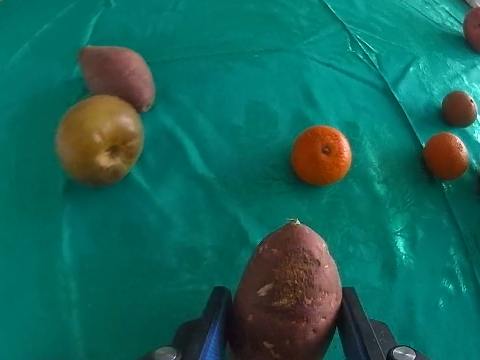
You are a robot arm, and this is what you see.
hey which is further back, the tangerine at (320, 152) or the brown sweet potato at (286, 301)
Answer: The tangerine.
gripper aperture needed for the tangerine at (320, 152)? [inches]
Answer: Approximately 1.3 inches.
